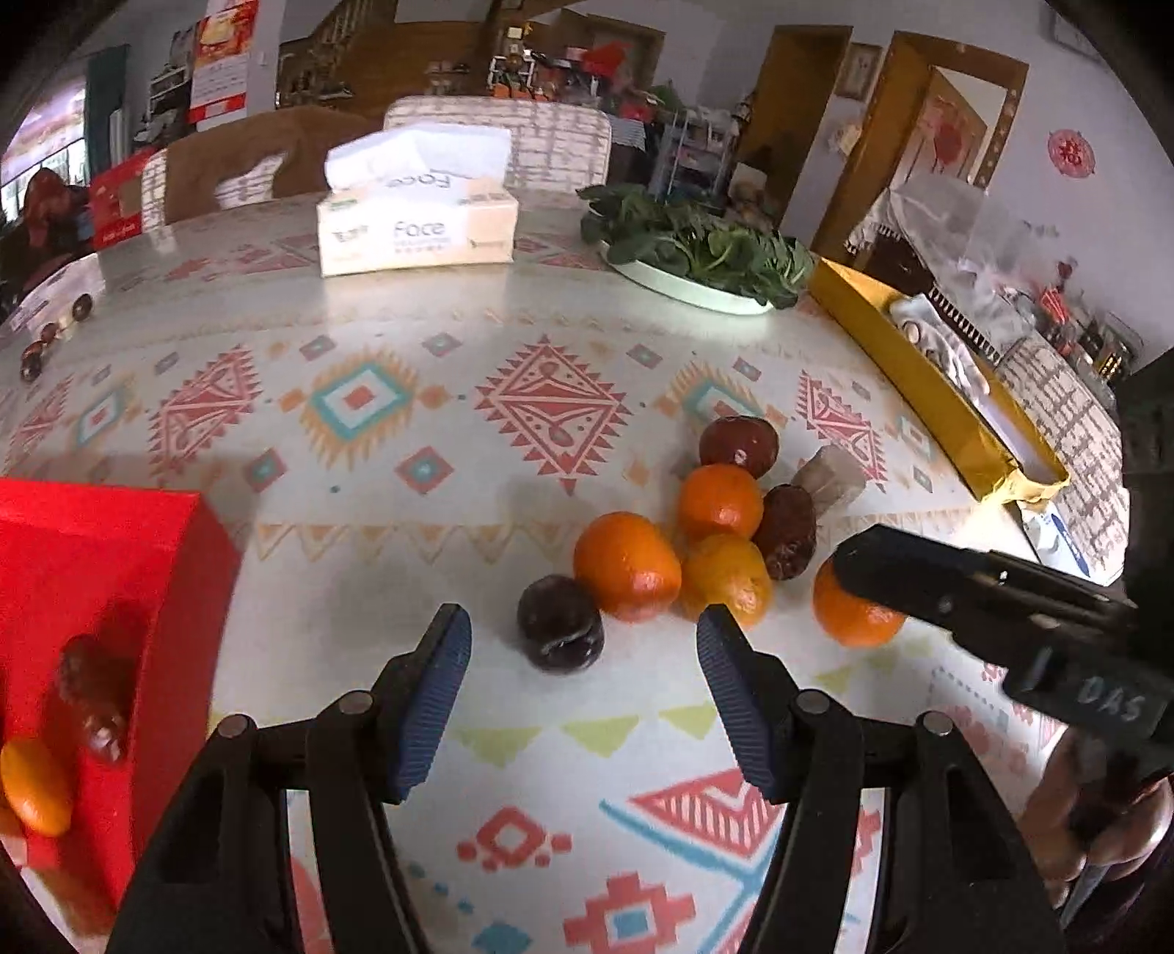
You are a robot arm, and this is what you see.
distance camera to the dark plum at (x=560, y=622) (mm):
113
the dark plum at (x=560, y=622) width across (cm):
2.3
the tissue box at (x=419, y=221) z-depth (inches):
9.5
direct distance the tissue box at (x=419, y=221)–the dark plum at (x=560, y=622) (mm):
269
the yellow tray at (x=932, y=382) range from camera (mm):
277
